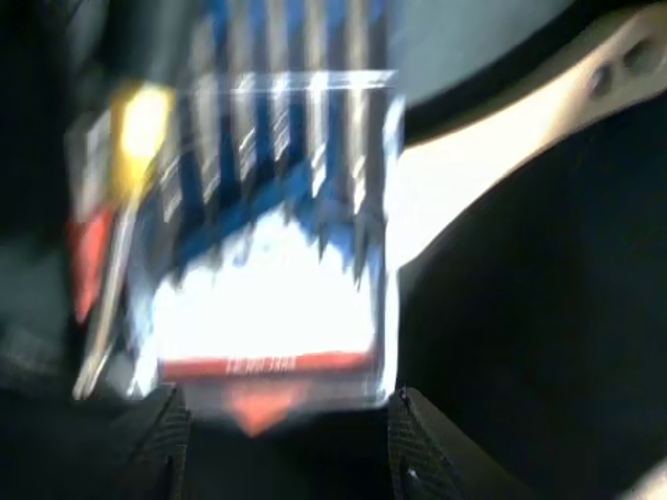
Q1. What's the forward offset of the wooden handle located at (619, 64) from the fingertips along the tool axis in cm? Just the number.
A1. 6.7

Q2. Please report the left/right offset of the wooden handle located at (619, 64) from the gripper. Answer in cm. Just the number. Use signs: + is right.
A2. +9.4

